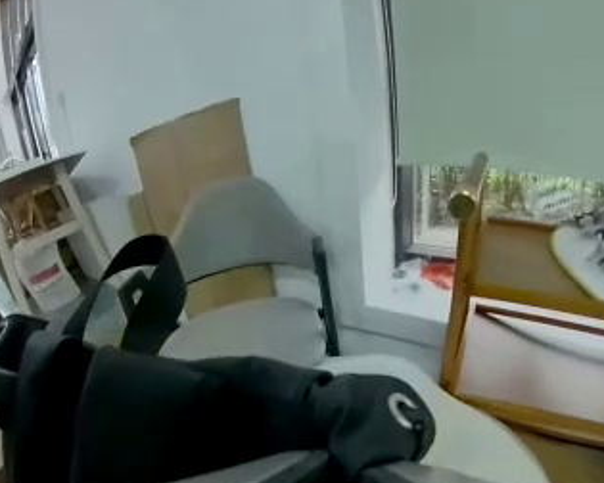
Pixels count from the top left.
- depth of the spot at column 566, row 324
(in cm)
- 49.5 cm
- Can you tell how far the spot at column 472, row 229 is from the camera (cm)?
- 33.6 cm
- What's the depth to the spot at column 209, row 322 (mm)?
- 791 mm
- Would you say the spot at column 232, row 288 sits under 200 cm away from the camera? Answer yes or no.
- yes
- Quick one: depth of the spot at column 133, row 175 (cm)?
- 134.2 cm
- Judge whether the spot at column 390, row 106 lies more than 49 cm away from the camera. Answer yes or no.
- yes
